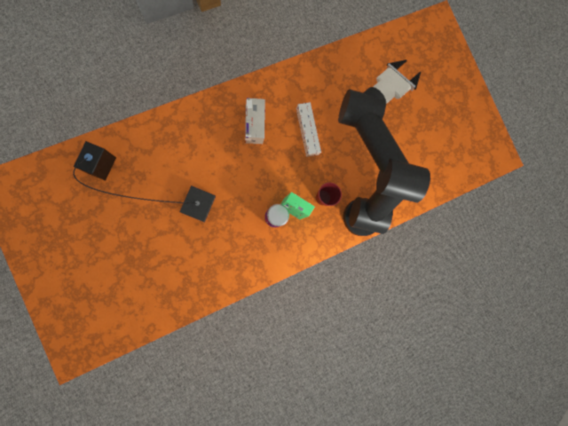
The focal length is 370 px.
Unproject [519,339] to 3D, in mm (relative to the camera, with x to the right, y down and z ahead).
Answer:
(1534, 824, 2395)

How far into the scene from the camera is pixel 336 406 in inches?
86.54

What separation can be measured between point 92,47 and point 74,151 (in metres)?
1.266

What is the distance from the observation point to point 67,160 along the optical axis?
1254 millimetres

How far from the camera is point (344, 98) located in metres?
1.178

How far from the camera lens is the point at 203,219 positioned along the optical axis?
1262 millimetres

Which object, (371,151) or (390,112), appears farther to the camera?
(390,112)

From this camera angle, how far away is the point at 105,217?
4.120 ft

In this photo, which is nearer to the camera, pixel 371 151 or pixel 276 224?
pixel 371 151

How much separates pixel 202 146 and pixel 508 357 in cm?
234.4

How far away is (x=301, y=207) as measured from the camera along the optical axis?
1175 millimetres

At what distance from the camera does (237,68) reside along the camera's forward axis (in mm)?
2287

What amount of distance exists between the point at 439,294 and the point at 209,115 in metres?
1.839

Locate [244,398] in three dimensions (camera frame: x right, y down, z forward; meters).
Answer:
(-0.229, 1.076, 2.129)

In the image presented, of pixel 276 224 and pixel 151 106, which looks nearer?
pixel 276 224

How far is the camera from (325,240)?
4.444 ft

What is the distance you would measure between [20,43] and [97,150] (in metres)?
1.563
